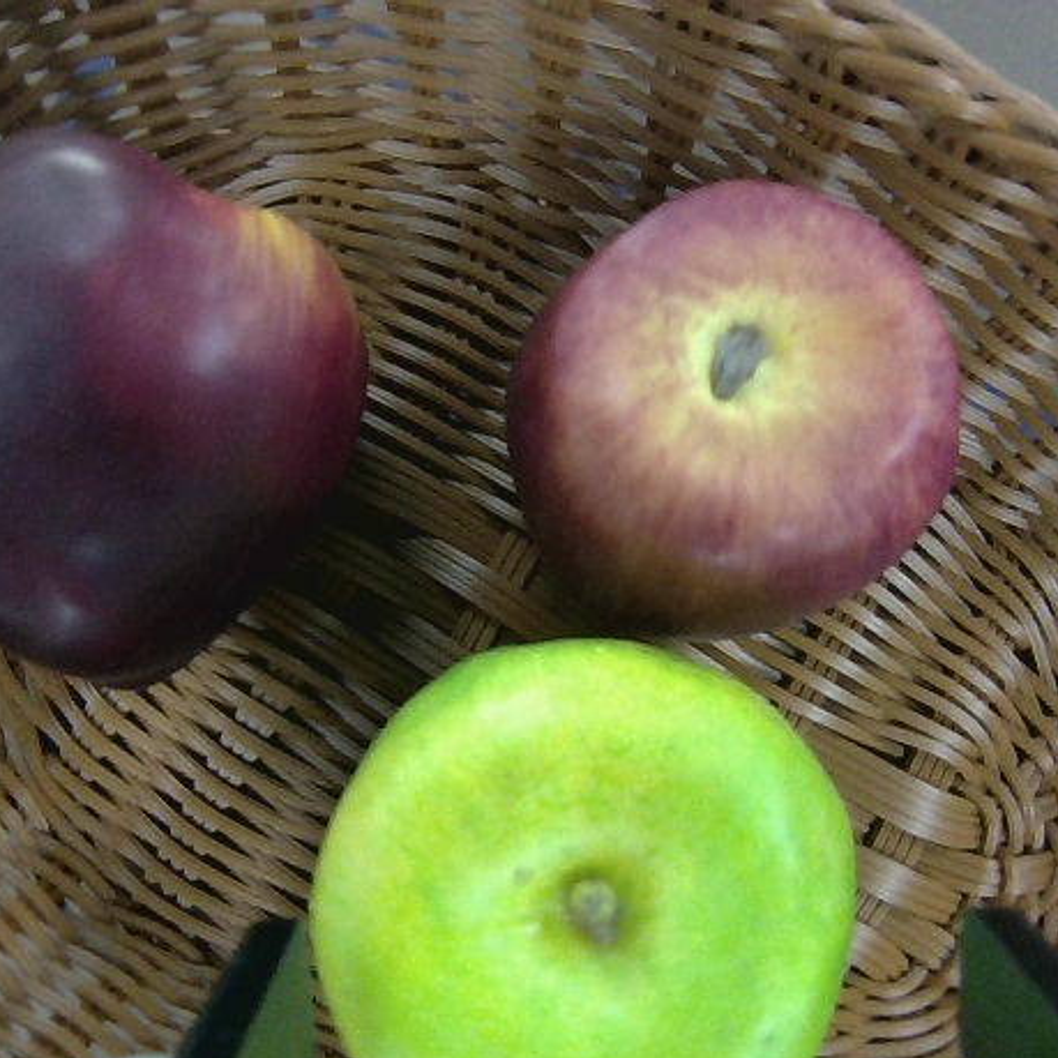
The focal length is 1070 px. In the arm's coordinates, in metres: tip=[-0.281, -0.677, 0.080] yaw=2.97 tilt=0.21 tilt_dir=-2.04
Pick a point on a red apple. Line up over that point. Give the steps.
Red apple: pixel (736, 381)
Where the gripper would land: (627, 939)
Gap right in the image ≈ 0.017 m
Gap up in the image ≈ 0.081 m
Image right, in the arm's axes = (cos(yaw), sin(yaw)) = (cos(2.97), sin(2.97)) = (-0.985, 0.171)
Image up, in the arm's axes = (-sin(yaw), cos(yaw)) = (-0.171, -0.985)
Move = gap right × image right + gap up × image up = 0.017 × (-0.985, 0.171) + 0.081 × (-0.171, -0.985) = (-0.031, -0.077) m
New position = tip + move = (-0.281, -0.677) + (-0.031, -0.077) = (-0.312, -0.754) m
Distance to move = √((-0.031)² + (-0.077)²) = 0.083 m
Lined up to begin with (within 0.02 m)? 0.083 ≥ 0.02, so no
